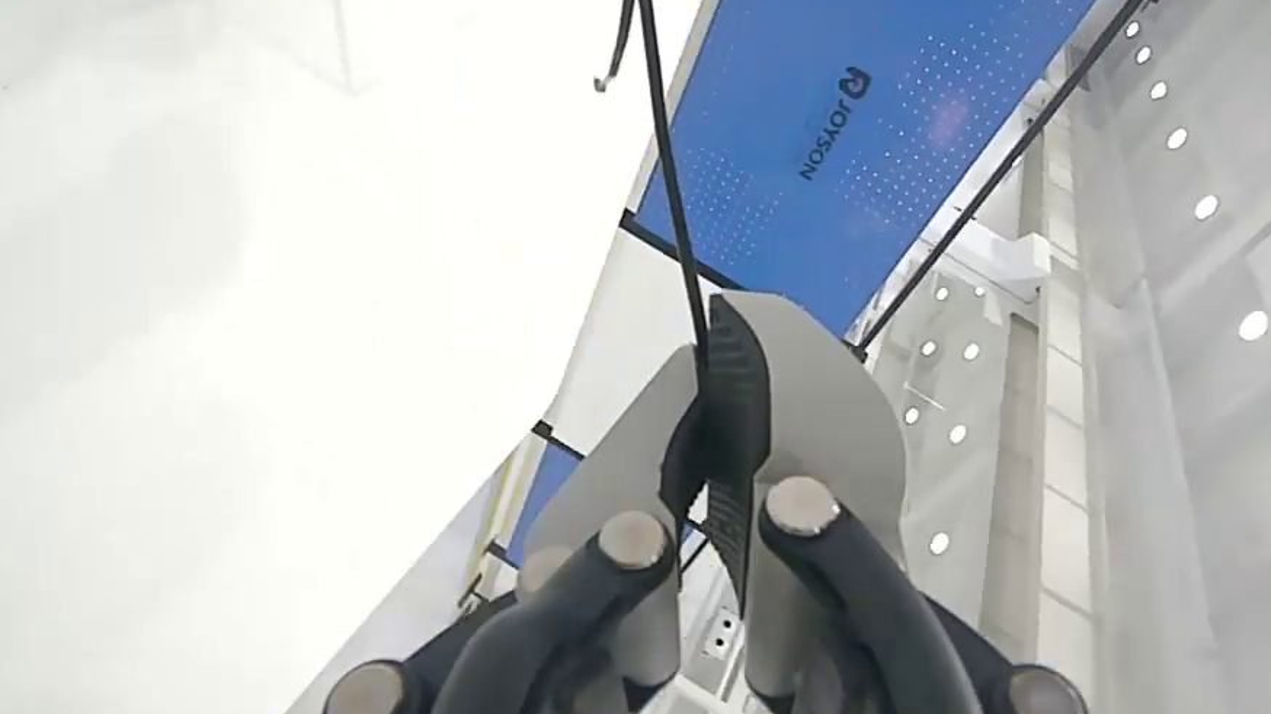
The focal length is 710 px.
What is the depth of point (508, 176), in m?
0.368
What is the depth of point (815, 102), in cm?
183.8
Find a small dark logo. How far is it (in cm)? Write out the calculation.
Position in the image: (855, 85)
Opposite edges: (799, 174), (863, 70)
Span in pixels = sqrt((863 - 799)^2 + (174 - 70)^2) = 122 px
Actual span: about 32.8 cm
Distance = focal length * actual span / span in pixels = 710 * 32.8 / 122 = 190.9 cm
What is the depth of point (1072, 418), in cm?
475.0
